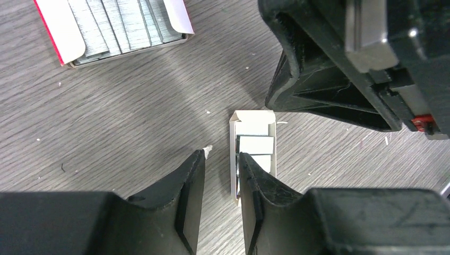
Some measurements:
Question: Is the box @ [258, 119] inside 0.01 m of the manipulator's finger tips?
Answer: No.

